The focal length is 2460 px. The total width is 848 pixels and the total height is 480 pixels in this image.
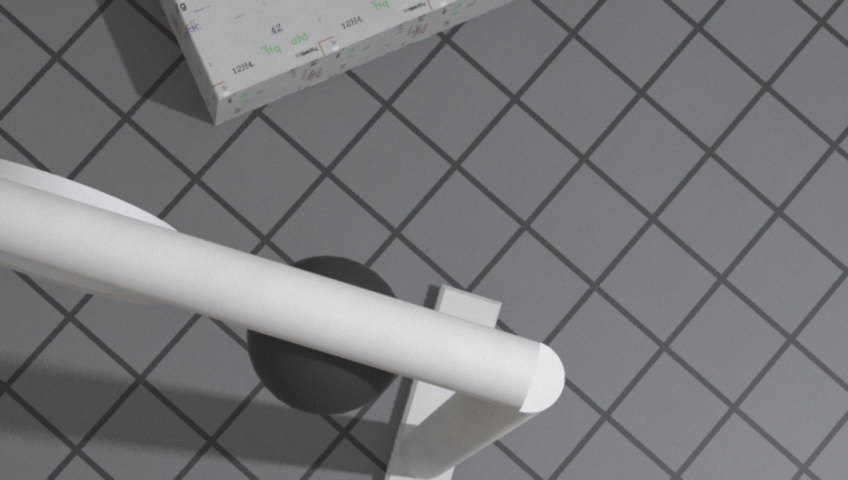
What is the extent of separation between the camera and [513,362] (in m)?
0.828

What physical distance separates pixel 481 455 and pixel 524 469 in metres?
0.022

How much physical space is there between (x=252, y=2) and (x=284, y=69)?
3.5 cm

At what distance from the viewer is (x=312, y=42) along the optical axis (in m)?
1.139

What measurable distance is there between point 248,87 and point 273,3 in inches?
1.63

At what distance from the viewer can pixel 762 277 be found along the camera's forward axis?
3.950ft

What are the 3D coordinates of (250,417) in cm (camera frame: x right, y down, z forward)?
(-8.2, 8.4, 116.6)

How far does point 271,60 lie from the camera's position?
113.6 cm

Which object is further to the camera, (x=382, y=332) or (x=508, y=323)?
(x=508, y=323)

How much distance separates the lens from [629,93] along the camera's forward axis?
1.212m

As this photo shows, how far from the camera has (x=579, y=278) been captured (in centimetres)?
119.4

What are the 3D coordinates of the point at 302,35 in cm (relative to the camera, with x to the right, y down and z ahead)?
(-5.6, -9.5, 113.9)

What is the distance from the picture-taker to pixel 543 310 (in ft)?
3.902

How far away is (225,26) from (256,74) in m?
0.027

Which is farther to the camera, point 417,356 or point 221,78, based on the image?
point 221,78

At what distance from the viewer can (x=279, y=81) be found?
1.152m

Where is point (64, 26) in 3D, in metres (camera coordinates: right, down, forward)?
(-0.174, -0.103, 1.187)

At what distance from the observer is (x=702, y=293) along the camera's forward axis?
3.935 ft

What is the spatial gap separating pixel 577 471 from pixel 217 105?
24.5cm

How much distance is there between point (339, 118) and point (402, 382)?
5.21 inches
